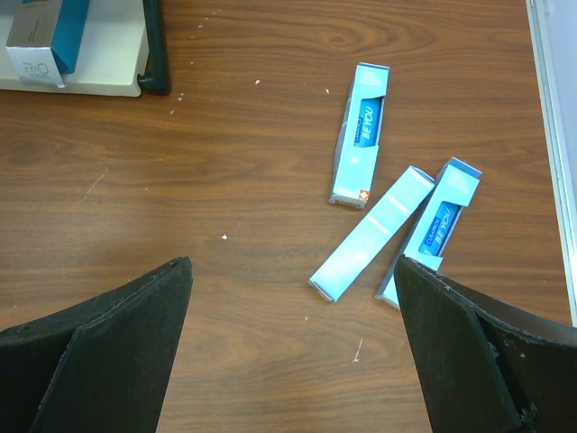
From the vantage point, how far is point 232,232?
1.256 ft

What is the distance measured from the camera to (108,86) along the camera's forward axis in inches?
15.60

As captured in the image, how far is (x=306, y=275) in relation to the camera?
37.3cm

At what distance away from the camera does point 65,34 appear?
0.378 m

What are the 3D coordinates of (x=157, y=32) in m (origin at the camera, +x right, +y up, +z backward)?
(-0.149, 0.205, -0.378)

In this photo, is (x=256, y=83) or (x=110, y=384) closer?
(x=110, y=384)

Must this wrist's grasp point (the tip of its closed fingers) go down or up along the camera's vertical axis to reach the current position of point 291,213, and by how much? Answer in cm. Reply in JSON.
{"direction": "up", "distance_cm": 2.7}

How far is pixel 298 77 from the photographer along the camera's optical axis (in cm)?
43.2

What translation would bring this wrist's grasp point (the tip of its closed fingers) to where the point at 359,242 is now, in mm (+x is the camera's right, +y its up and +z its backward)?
(63, -2, -195)

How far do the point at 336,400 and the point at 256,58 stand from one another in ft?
1.310

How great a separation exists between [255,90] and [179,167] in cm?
13.0

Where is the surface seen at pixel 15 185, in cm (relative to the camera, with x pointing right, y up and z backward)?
(-31.3, 4.1, -39.1)

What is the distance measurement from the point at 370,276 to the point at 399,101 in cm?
21.5

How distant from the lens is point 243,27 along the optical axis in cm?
44.9

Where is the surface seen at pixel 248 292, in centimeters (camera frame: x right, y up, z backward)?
(-4.9, -7.3, -36.8)

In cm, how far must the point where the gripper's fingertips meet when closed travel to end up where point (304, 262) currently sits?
22.9

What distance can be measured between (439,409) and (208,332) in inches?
11.43

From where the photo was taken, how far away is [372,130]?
15.45 inches

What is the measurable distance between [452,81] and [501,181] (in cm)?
13.8

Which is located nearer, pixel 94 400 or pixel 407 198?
pixel 94 400

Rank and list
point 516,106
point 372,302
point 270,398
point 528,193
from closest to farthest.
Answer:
point 270,398 → point 372,302 → point 528,193 → point 516,106

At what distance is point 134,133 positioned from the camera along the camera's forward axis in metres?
0.409

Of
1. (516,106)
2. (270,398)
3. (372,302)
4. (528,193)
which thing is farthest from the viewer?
(516,106)

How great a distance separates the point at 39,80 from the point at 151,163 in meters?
0.144

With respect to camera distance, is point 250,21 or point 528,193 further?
point 250,21

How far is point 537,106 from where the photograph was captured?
43.0 cm

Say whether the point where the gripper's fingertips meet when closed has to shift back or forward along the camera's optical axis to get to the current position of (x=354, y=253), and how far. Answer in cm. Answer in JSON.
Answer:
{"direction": "forward", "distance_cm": 19.3}
